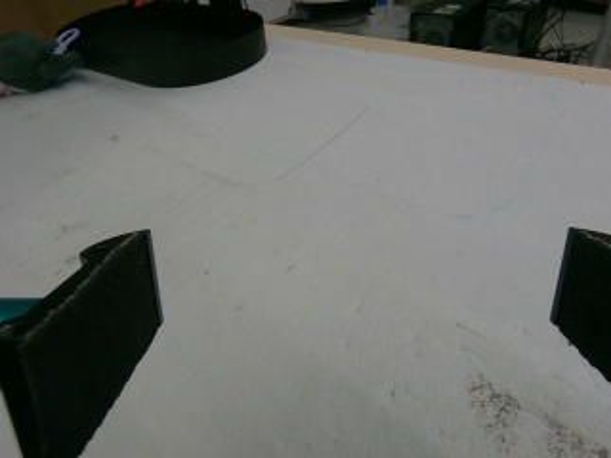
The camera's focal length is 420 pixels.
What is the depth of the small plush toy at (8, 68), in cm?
42.0
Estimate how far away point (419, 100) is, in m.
0.33
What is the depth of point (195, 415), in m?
0.16
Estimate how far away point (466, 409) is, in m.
0.15
